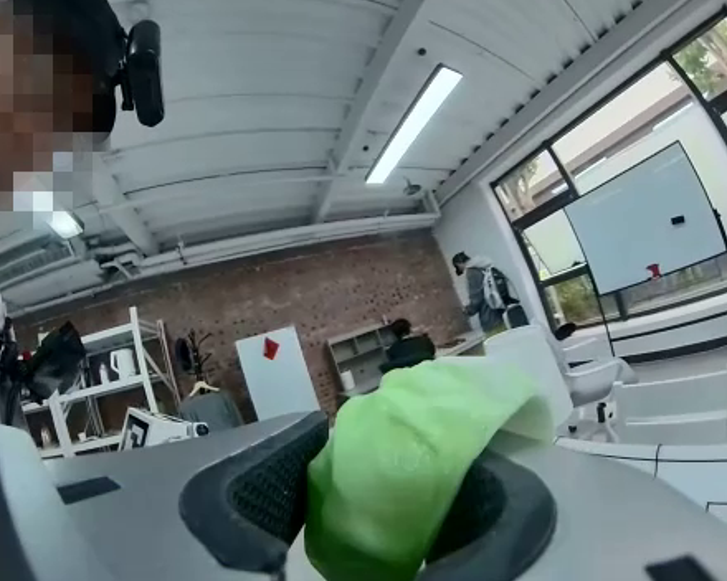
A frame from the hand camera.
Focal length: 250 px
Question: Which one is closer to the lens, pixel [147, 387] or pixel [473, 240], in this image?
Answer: pixel [147, 387]

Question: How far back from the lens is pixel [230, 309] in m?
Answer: 2.57

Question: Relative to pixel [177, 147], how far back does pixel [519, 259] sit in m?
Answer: 1.43

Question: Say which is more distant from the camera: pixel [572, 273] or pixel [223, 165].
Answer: pixel [572, 273]

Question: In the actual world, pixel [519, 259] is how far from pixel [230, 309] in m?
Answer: 3.52

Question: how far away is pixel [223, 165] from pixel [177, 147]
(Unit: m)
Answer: 0.42

